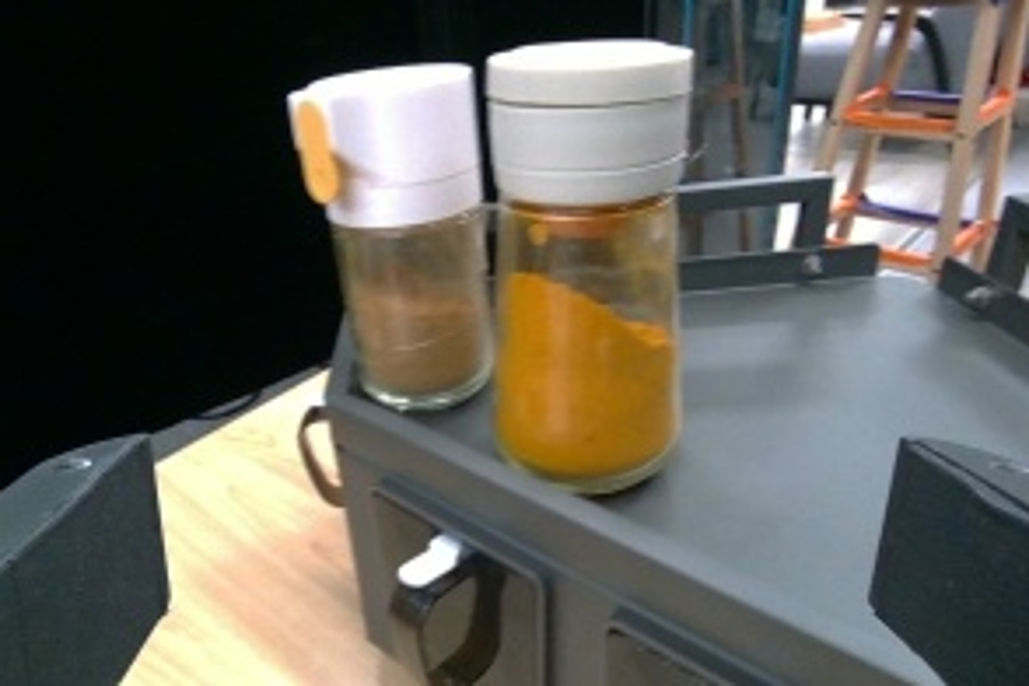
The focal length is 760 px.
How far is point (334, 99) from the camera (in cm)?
25.0
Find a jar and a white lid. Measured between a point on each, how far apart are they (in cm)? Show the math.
Jar: at (586, 99), depth: about 20.1 cm
White lid: at (379, 120), depth: about 25.3 cm
Difference in the image plane: about 6.1 cm
Depth difference = 25.3 - 20.1 = 5.2 cm
Total distance = sqrt(difference in the image plane^2 + depth difference^2) = sqrt(6.1^2 + 5.2^2) = 8.0 cm
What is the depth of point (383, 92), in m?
0.25
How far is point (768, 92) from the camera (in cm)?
209.7
